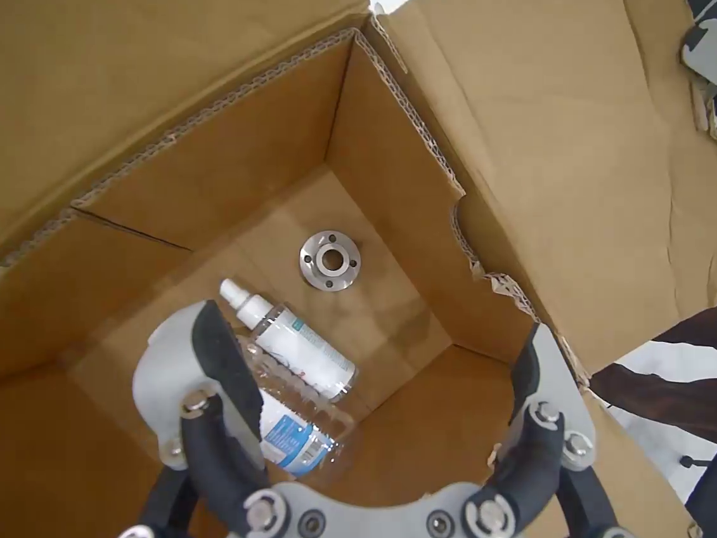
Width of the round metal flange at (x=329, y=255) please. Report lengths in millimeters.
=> 57 mm
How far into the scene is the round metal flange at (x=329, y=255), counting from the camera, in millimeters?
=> 274 mm
